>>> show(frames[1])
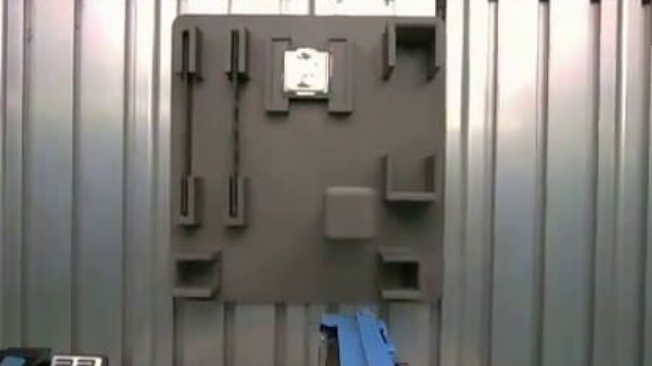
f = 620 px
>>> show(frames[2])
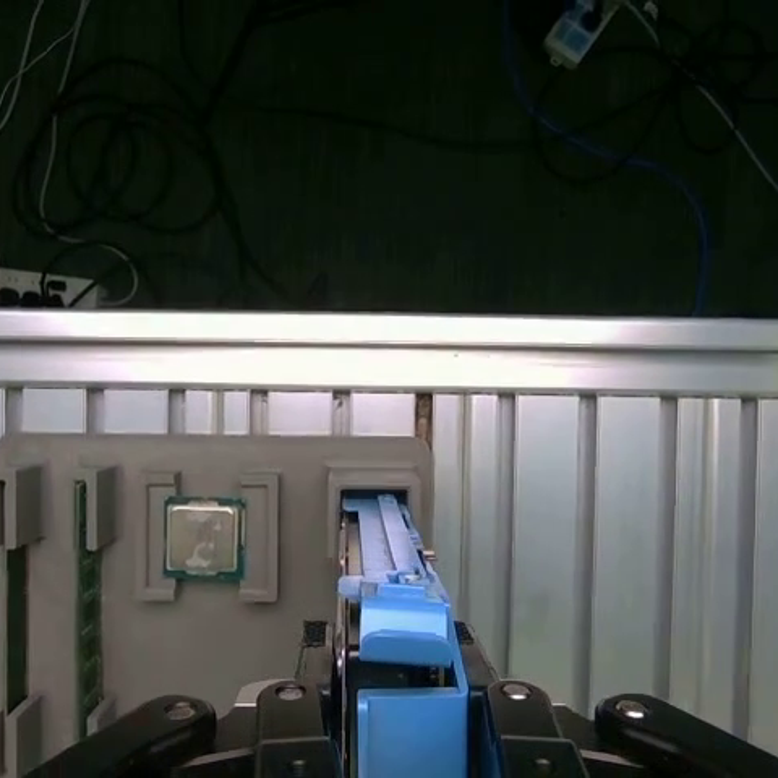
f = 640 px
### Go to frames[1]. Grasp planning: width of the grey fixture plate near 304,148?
I'd estimate 201 mm.

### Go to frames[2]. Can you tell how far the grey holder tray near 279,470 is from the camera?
I'd say 302 mm.

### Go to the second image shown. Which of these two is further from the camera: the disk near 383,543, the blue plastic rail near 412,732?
The disk lies farther out.

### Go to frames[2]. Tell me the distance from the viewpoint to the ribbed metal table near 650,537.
The depth is 313 mm.

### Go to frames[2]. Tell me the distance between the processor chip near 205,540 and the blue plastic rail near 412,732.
roughly 195 mm

